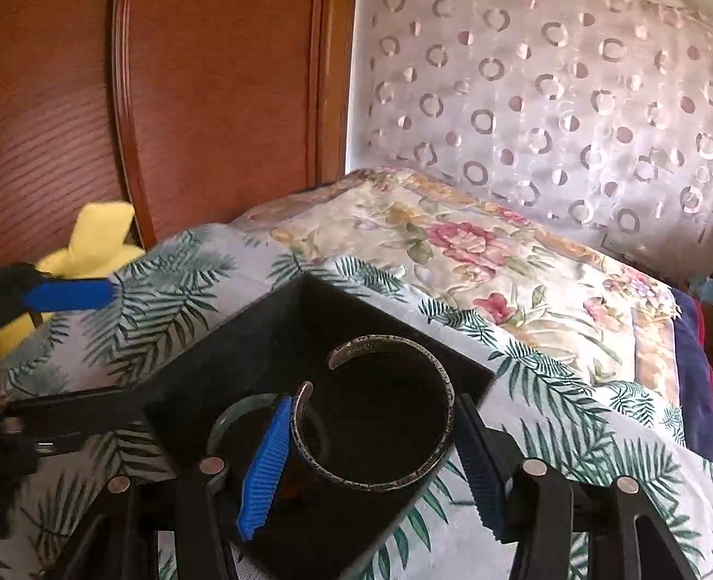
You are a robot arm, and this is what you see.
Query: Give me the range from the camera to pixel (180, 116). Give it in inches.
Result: Close to 28.3 in.
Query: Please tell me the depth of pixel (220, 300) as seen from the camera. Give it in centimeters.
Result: About 27.1 cm.
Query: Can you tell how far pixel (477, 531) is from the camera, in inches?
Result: About 5.0 in.
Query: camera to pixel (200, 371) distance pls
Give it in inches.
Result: 6.3 in or so.
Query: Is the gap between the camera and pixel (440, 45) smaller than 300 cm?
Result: Yep
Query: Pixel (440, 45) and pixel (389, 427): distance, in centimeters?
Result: Somewhere around 204.6 cm.
